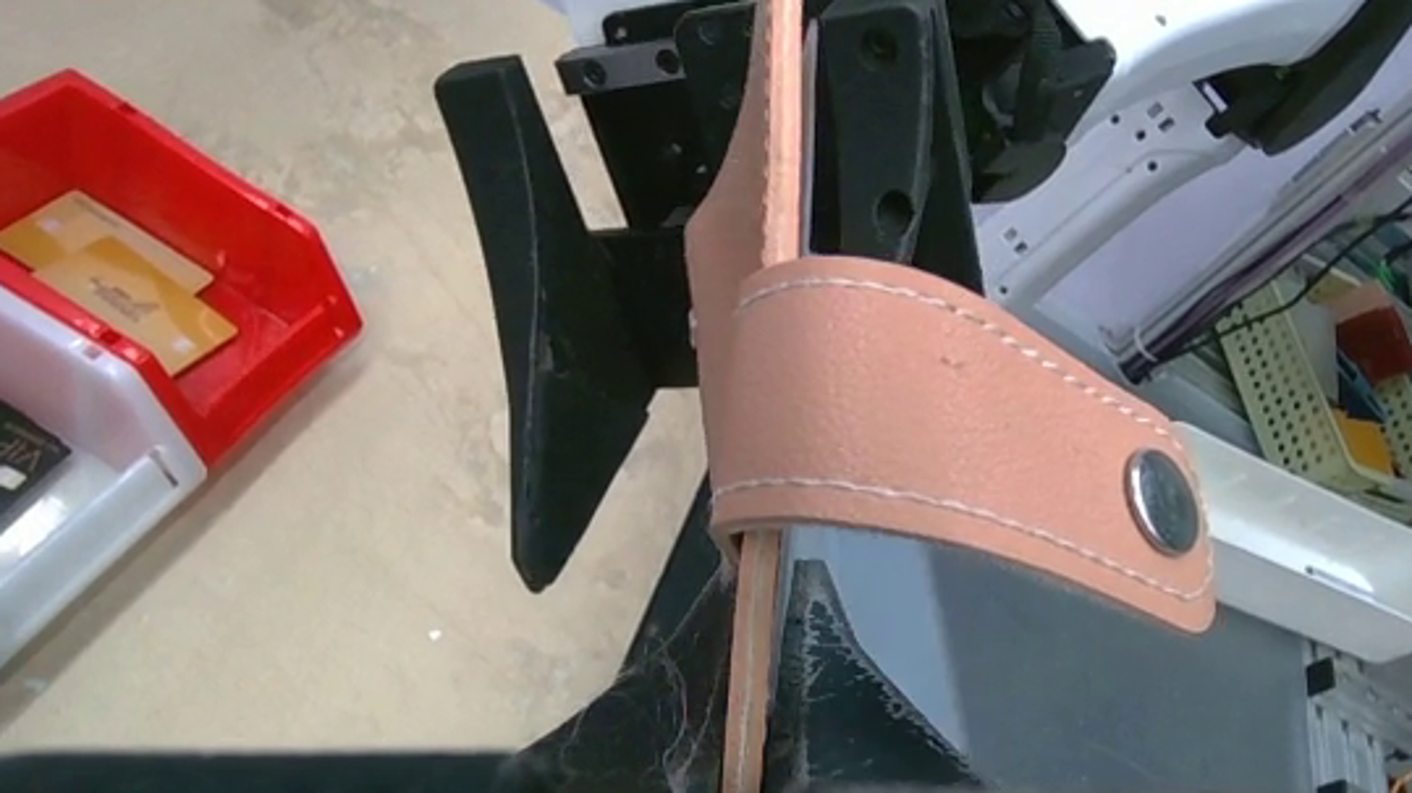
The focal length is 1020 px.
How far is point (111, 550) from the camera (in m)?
0.445
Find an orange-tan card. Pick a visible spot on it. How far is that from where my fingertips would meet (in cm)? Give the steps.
Where the fingertips would meet: at (779, 583), depth ~ 14.8 cm
Orange-tan card: at (103, 278), depth ~ 53.4 cm
Forward = object depth - fingertip depth = 53.4 - 14.8 = 38.6 cm
Right of the fingertips ~ -38.0 cm
Down from the fingertips ~ -9.6 cm
Total distance = sqrt(forward**2 + right**2 + down**2) = sqrt(38.6**2 + (-38.0)**2 + (-9.6)**2) = 55.0 cm
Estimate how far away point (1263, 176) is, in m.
0.858
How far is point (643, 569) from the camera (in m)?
0.615
